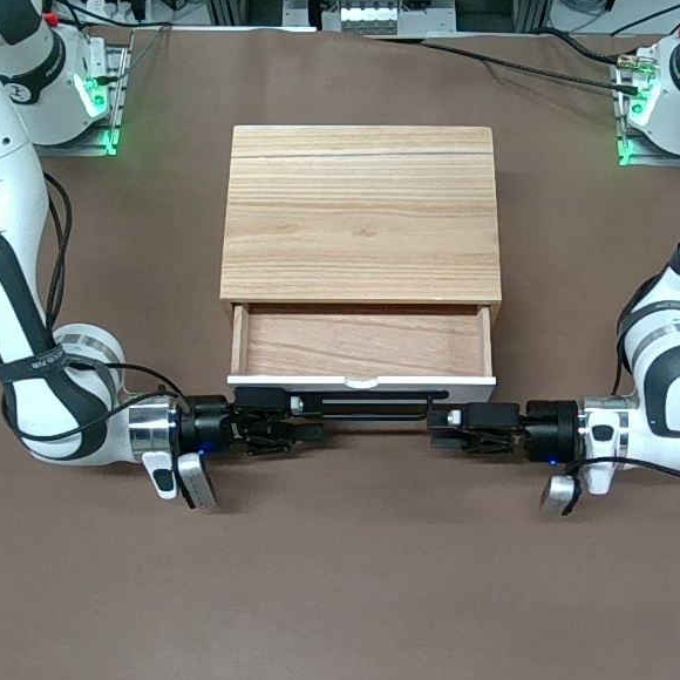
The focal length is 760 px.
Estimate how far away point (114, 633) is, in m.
1.02
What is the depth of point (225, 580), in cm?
104.1
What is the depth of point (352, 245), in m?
0.96
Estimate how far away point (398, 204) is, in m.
0.98
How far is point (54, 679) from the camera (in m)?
1.00
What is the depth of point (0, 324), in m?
0.74
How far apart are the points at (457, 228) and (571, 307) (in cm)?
29.5
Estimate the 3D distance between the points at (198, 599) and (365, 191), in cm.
58.4
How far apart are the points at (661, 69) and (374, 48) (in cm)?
47.3
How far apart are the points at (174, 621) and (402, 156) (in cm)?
68.9
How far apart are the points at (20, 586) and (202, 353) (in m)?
0.41
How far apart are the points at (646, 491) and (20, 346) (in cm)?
82.6
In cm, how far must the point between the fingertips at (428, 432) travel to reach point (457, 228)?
26.5
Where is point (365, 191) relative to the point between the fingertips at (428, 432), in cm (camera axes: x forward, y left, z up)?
6.0, 7.6, 30.9
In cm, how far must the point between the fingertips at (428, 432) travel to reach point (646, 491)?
36.5
